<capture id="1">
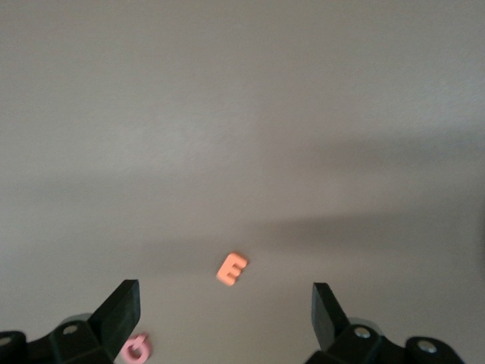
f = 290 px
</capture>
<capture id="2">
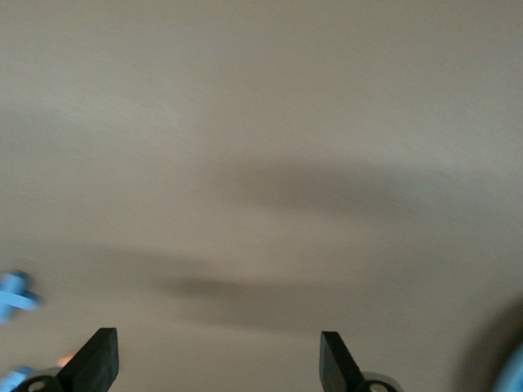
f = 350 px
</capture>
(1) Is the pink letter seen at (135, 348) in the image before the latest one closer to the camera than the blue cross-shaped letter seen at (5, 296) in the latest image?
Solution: no
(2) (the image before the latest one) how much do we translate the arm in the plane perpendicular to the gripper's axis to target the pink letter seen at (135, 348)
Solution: 0.116 m left; 0.139 m down
